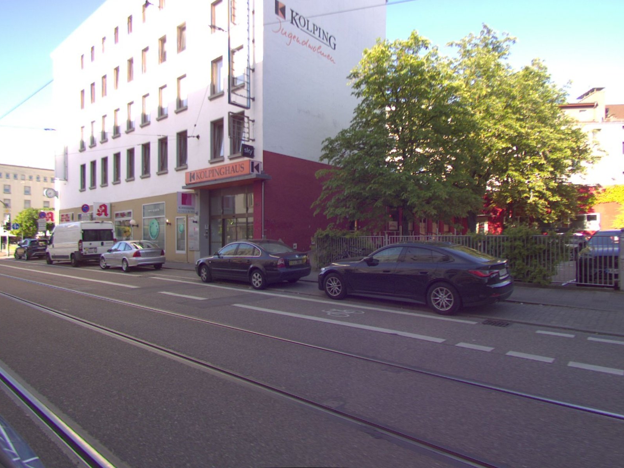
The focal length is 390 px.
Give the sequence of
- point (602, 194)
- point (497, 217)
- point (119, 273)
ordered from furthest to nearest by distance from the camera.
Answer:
1. point (497, 217)
2. point (602, 194)
3. point (119, 273)

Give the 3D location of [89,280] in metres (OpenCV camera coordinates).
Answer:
(-8.56, 1.74, 14.83)

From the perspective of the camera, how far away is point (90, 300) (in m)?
9.65

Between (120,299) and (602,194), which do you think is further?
(602,194)

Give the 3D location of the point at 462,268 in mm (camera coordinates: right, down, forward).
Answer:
(2992, 664, 7798)

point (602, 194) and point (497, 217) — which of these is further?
point (497, 217)

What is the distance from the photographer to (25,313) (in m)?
7.86

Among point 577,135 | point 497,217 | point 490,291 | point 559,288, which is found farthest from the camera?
point 497,217

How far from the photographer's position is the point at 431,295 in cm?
821

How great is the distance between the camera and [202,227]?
67.3ft

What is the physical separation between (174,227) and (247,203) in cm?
597

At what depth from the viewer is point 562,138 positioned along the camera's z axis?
918 inches

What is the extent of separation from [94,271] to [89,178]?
44.6ft

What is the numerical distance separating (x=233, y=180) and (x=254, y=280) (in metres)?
6.99

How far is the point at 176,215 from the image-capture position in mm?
22069

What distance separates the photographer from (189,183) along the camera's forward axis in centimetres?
1993

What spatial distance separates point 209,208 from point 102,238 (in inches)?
264

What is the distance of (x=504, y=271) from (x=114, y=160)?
2735 cm

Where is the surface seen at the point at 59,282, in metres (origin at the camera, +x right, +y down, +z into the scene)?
(-9.20, 1.74, 14.04)

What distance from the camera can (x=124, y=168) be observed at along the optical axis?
86.7 feet

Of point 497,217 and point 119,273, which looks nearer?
point 119,273

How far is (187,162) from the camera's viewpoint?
2307cm

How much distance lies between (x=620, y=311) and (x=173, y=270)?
1664 centimetres
